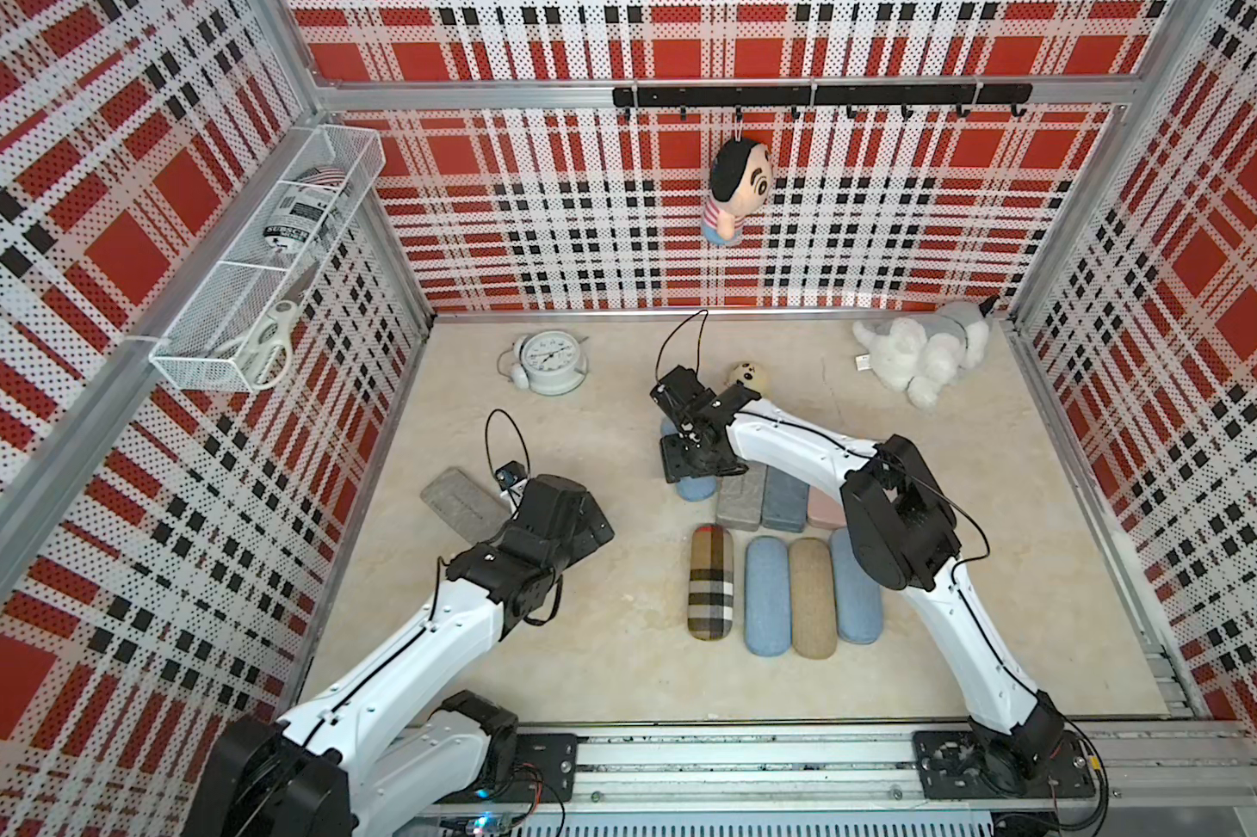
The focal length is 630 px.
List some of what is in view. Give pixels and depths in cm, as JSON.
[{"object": "grey marble teal-lined case", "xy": [468, 504], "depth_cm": 94.6}, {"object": "cartoon boy doll", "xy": [740, 166], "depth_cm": 92.1}, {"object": "white plush toy", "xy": [919, 356], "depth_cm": 105.7}, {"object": "white alarm clock", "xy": [540, 361], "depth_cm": 111.0}, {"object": "white scissors", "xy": [266, 348], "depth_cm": 68.2}]
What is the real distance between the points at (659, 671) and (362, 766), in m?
0.444
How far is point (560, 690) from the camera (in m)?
0.813
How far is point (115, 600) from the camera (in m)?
0.611
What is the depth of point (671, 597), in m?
0.886
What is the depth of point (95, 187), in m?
0.599
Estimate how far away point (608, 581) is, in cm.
90.3
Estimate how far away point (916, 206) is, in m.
1.110
